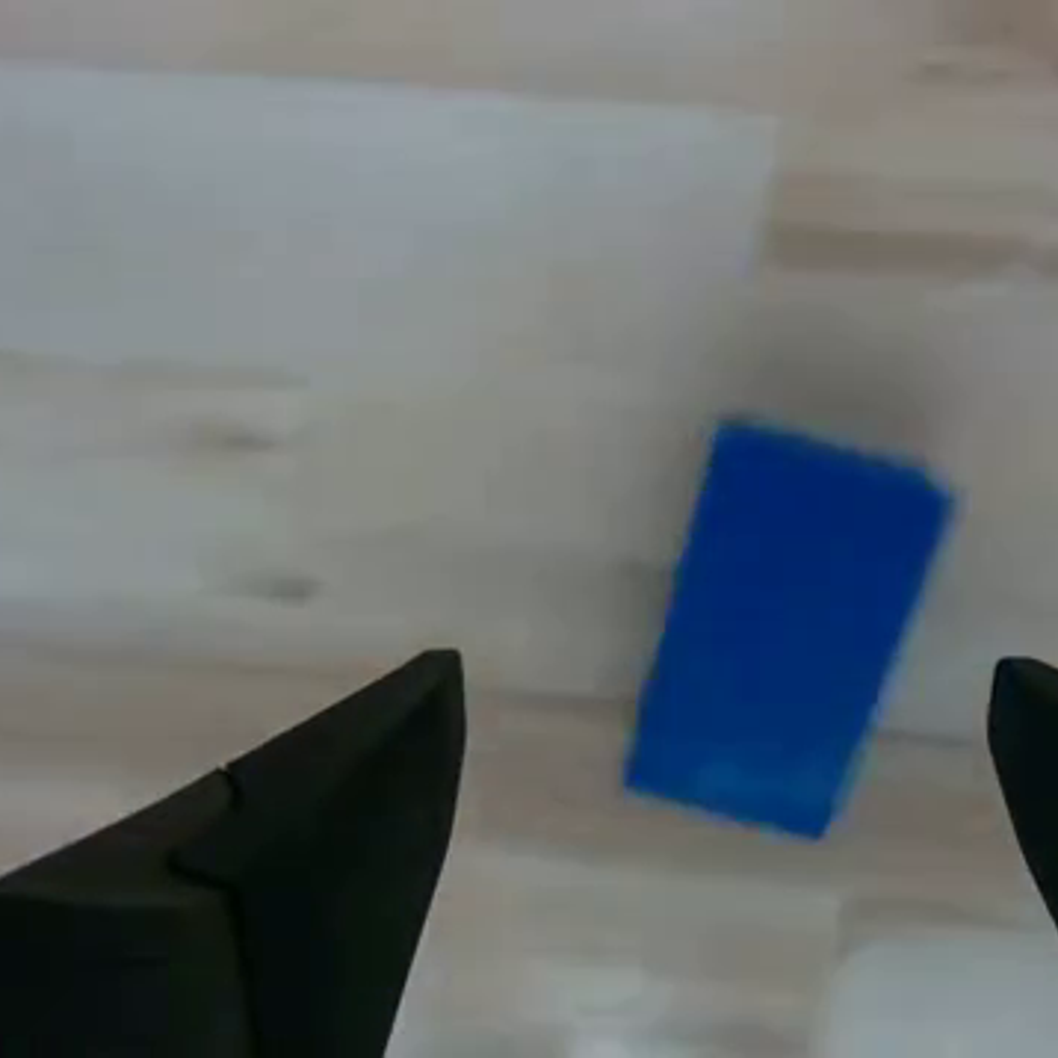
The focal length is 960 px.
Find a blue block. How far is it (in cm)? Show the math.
Pixel: (787, 622)
Opposite edges: (673, 598), (894, 662)
Apparent size = √((894 − 673)² + (662 − 598)²) = 230 px
True size ≈ 3.6 cm
Distance from the camera = focal length × true size ÷ apparent size = 960 × 3.6 ÷ 230 = 15.0 cm
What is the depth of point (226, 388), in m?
0.162
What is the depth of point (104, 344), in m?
0.162
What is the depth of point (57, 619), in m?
0.182
